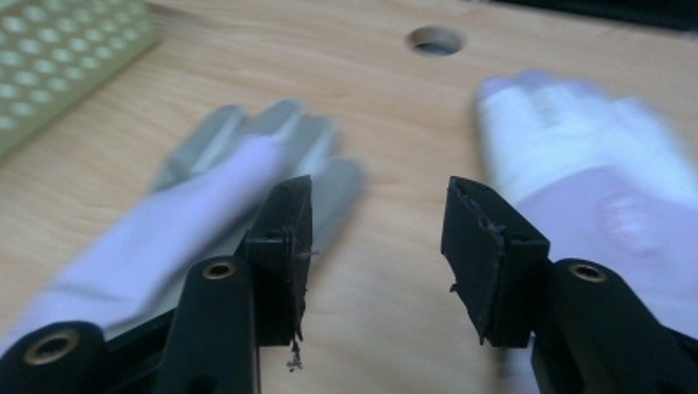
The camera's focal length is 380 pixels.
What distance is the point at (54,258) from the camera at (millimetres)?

211 mm

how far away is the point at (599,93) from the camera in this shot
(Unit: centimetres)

24.6 cm

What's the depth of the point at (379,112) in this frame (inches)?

11.1 in

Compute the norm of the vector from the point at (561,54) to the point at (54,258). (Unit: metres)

0.398 m

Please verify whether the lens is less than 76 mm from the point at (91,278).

no

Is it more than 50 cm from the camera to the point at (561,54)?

no

